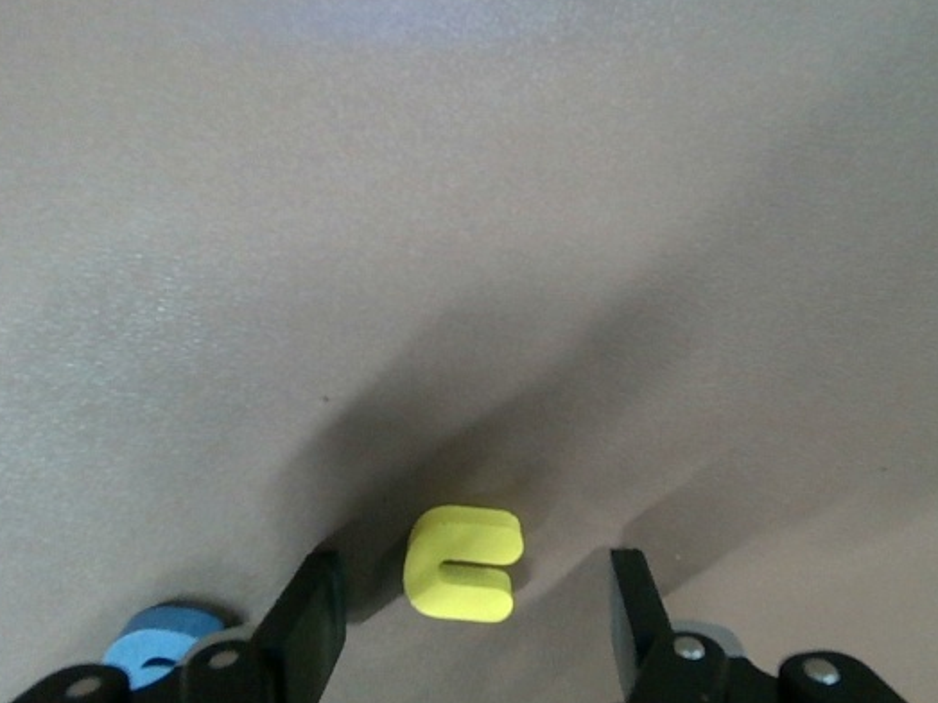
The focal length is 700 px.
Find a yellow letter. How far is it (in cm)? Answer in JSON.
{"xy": [463, 564], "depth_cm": 15.3}
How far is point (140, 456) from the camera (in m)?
0.144
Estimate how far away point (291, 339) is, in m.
0.140
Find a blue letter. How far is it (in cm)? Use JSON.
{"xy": [165, 639], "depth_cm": 14.6}
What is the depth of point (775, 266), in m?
0.143
